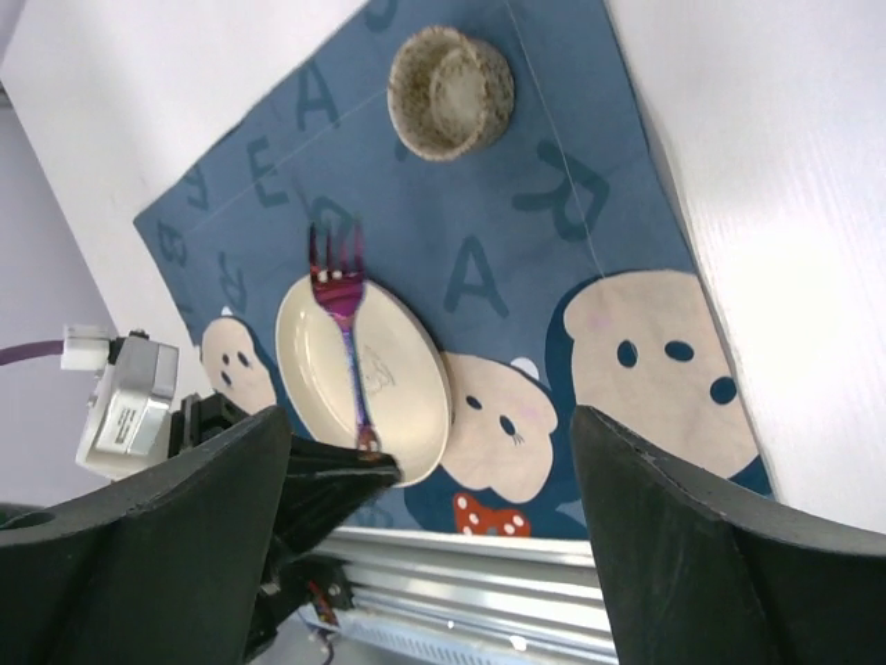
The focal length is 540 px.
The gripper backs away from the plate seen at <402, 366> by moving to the right.
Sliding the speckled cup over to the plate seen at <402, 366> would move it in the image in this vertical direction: down.
